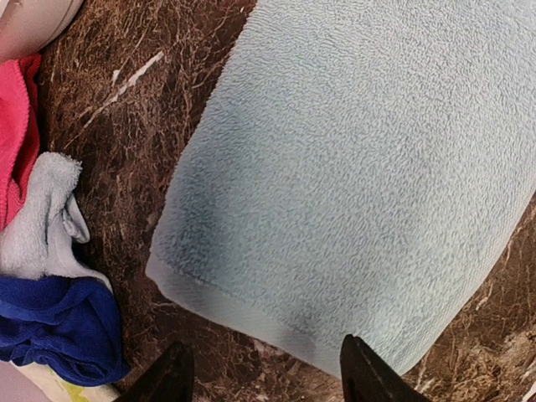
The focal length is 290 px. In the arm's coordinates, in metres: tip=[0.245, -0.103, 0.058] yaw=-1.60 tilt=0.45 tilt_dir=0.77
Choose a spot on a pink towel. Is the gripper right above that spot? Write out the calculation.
Pink towel: pixel (19, 134)
Going straight down, the gripper lands at: (297, 302)
Error right in the picture ≈ -0.184 m
Error up in the picture ≈ 0.099 m
Picture right, in the arm's axes = (cos(yaw), sin(yaw)) = (cos(-1.60), sin(-1.60)) = (-0.029, -1.000)
Picture up, in the arm's axes = (-sin(yaw), cos(yaw)) = (1.000, -0.029)
Move = error right · picture right + error up · picture up = -0.184 · (-0.029, -1.000) + 0.099 · (1.000, -0.029) = (0.104, 0.181) m
Target = tip + move = (0.245, -0.103) + (0.104, 0.181) = (0.349, 0.078) m
Length of the move = √(0.104² + 0.181²) = 0.209 m
Lined up (within 0.02 m)? 0.209 ≥ 0.02, so no
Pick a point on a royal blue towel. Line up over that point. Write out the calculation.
Royal blue towel: pixel (60, 322)
Going straight down, the gripper lands at: (297, 302)
Error right in the picture ≈ -0.176 m
Error up in the picture ≈ -0.045 m
Picture right, in the arm's axes = (cos(yaw), sin(yaw)) = (cos(-1.60), sin(-1.60)) = (-0.029, -1.000)
Picture up, in the arm's axes = (-sin(yaw), cos(yaw)) = (1.000, -0.029)
Move = error right · picture right + error up · picture up = -0.176 · (-0.029, -1.000) + (-0.045) · (1.000, -0.029) = (-0.040, 0.177) m
Target = tip + move = (0.245, -0.103) + (-0.040, 0.177) = (0.205, 0.074) m
Length of the move = √((-0.040)² + 0.177²) = 0.181 m
Lined up already (within 0.02 m)? 0.181 ≥ 0.02, so no
